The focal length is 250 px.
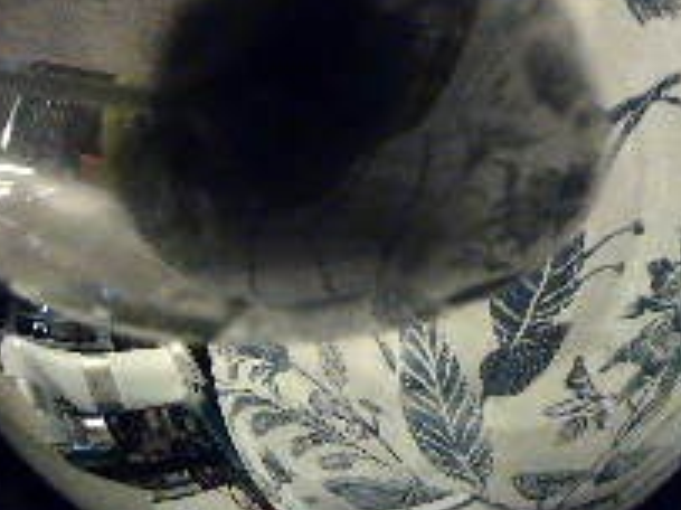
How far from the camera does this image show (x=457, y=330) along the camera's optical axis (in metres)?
0.094

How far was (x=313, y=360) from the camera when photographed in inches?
5.36

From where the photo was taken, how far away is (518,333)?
0.081 metres

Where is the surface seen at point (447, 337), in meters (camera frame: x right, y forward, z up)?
(0.039, 0.096, -0.034)

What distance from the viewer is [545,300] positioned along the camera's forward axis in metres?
0.075

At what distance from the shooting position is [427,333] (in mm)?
100

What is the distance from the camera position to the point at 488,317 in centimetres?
8.7

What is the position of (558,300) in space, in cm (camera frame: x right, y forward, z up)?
(7.1, 7.2, -2.3)

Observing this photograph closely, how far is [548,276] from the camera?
7.3cm

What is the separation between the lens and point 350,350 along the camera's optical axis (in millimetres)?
122

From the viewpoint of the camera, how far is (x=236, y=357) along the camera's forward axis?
178mm
